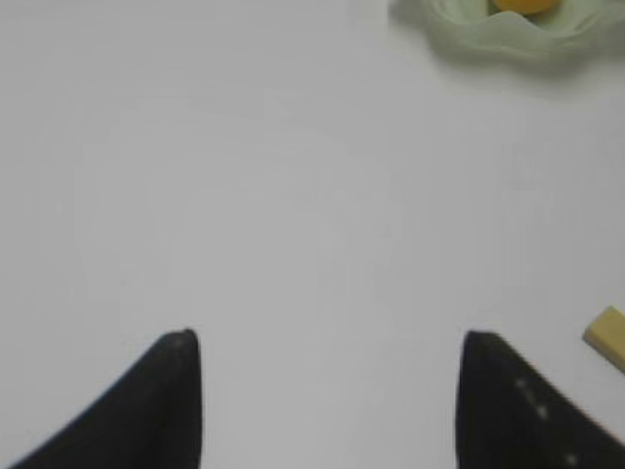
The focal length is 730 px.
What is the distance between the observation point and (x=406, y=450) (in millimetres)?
361

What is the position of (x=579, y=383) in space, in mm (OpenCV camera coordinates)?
(136, 76, 382)

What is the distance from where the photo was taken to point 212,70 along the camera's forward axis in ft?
1.748

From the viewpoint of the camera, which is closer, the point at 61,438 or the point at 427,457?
the point at 61,438

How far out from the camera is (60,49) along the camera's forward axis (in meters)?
0.547

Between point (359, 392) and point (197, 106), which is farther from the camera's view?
point (197, 106)

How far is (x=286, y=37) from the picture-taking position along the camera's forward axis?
0.556 meters

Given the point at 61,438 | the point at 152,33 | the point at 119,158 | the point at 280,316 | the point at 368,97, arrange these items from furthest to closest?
1. the point at 152,33
2. the point at 368,97
3. the point at 119,158
4. the point at 280,316
5. the point at 61,438

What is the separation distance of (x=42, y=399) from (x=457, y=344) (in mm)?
215

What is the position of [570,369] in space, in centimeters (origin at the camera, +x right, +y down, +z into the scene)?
(13.3, 7.0, 38.6)

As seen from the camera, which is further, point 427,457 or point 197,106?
point 197,106

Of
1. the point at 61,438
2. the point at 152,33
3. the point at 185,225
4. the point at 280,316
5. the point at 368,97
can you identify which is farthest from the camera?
the point at 152,33

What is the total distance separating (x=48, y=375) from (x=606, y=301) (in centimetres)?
30.2

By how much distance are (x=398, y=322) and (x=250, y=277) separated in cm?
8.7

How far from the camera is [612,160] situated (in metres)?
0.476

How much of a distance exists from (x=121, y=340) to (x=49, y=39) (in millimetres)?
277

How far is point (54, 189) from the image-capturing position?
462 mm

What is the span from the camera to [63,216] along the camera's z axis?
449 mm

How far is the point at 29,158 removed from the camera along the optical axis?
478 mm

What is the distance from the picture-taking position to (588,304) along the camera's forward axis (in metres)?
0.410

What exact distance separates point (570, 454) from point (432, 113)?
43.8 centimetres

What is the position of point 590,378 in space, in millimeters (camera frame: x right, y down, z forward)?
(142, 74, 383)

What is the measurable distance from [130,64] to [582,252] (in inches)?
13.37
